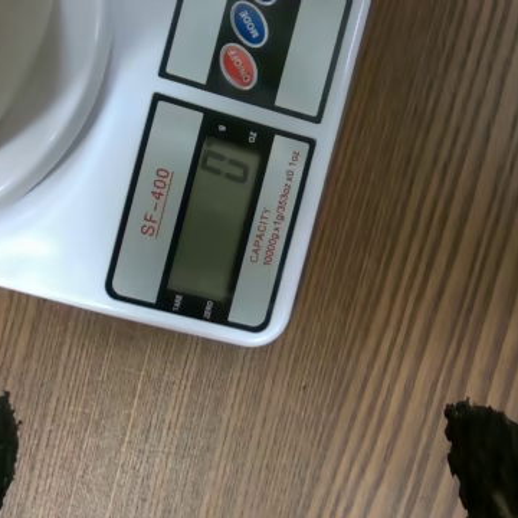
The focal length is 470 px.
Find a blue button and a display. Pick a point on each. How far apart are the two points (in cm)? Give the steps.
Blue button: at (248, 20), depth ~ 15.1 cm
Display: at (206, 258), depth ~ 15.5 cm
Gap across the image ~ 7.8 cm
Depth gap = 15.5 - 15.1 = 0.4 cm
Total distance = sqrt(gap across the image**2 + depth gap**2) = sqrt(7.8**2 + 0.4**2) = 7.8 cm
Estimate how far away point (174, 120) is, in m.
0.150
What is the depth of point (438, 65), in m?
0.170
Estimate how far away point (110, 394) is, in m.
0.175
